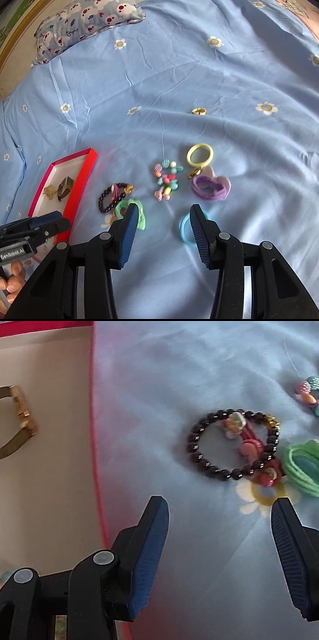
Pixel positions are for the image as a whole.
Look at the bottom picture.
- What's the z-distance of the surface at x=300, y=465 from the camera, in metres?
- 0.175 metres
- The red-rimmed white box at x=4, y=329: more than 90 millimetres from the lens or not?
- Yes
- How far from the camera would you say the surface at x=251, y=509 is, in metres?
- 0.174 metres
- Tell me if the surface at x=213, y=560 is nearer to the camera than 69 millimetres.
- No
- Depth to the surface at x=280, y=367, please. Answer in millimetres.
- 221 millimetres
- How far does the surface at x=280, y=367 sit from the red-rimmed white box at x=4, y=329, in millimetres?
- 259 millimetres
